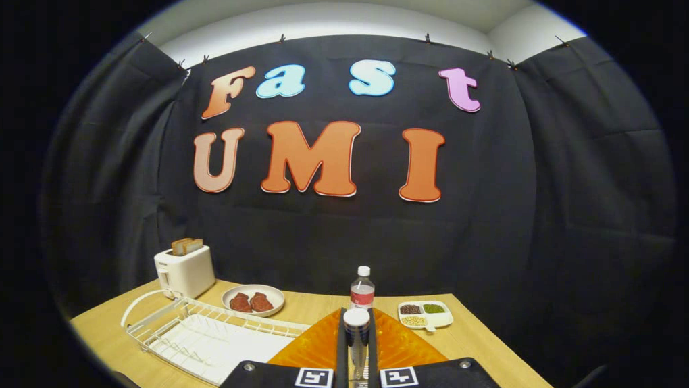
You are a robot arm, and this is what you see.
Input: Is a bowl in the frame?
Output: Yep.
Input: Estimate how far from the lens the wooden table at (484, 352) is. Give it in centimetres.
Output: ~30.1 cm.
Input: What is the distance between the camera and the spot at pixel (377, 228), in centimetres?
Output: ~74.0 cm.
Input: How far does the divided snack dish lie from the point of view of this shot, in centimetres?
Output: ~49.3 cm.
